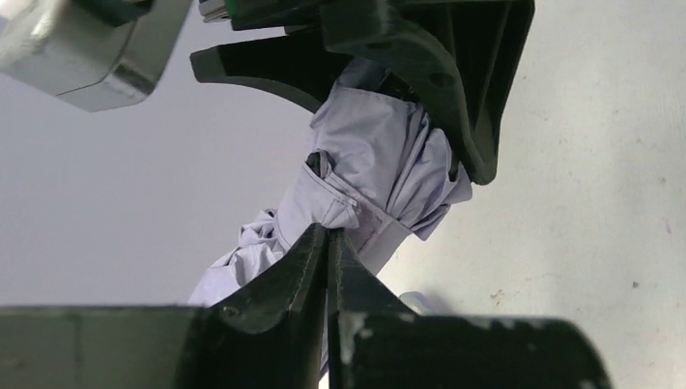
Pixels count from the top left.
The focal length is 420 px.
Prompt: what is distance of the surface at <682, 118> to the camera
In centimeters, please. Digits only.
Response: 36.3

Prompt: What depth does the camera see the surface at <152, 158> at in centimeters? Digits only.
Response: 58.3

Prompt: How far away from the viewer does the surface at <325, 218> sit in centimeters? Digits only.
Response: 15.2

Prompt: Is the surface at <82, 291> nearer the camera than the surface at <364, 219>, or is it the reverse?
Response: surface at <364, 219>

Prompt: Estimate how far the surface at <682, 118> lies from the surface at <504, 128> in the physical scene. In centimeters, please. Digits only.
Response: 17.0

Prompt: I'd like the distance from the camera to the surface at <504, 128>. In centimeters, please. Digits only.
Response: 49.5

Prompt: Can you tell how far the surface at <638, 133> is from the camera in centimeters? Digits only.
Response: 38.7

